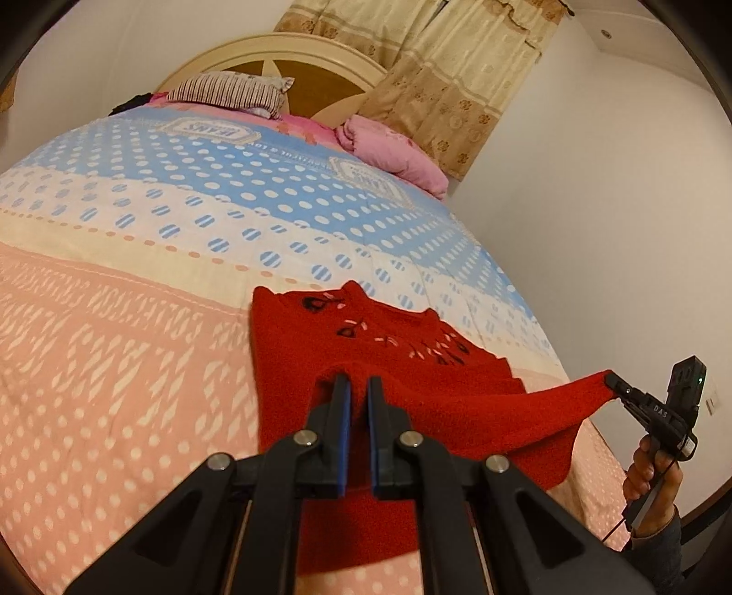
which is nearer, the bedspread at 137,321 or the point at 322,475
Should be the point at 322,475.
What's the range from the camera to the striped pillow at 229,89?
Close to 90.6 centimeters.
Depth of the rolled pink quilt at 394,151 from the viewer?
Maybe 110.9 centimeters.
Find the distance between the striped pillow at 229,89 and the small red knitted sweater at 403,334.
About 138.1 centimeters, straight-line.
What's the range from the camera to the point at 580,206?
Estimated at 121.3 centimeters.
Depth estimate for the point at 495,111, please.
It's about 132.1 centimeters away.
